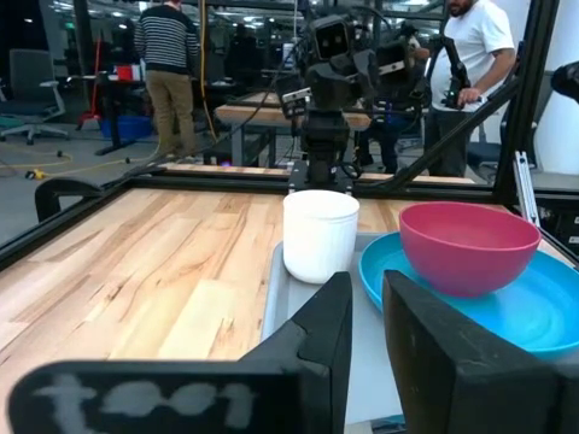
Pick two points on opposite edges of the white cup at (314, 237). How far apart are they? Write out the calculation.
Actual size: about 8.1 cm
Edge pixels: (284, 237), (355, 237)
Size in pixels = 355 - 284 = 71 px
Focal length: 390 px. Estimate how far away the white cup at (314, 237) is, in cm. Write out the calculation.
Distance = focal length * actual size / size in pixels = 390 * 8.1 / 71 = 44.5 cm
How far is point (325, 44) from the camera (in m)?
0.526
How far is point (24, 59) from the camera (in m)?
4.012
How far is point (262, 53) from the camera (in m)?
3.782
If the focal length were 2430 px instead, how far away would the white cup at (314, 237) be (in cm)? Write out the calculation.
Distance = focal length * actual size / size in pixels = 2430 * 8.1 / 71 = 277.2 cm
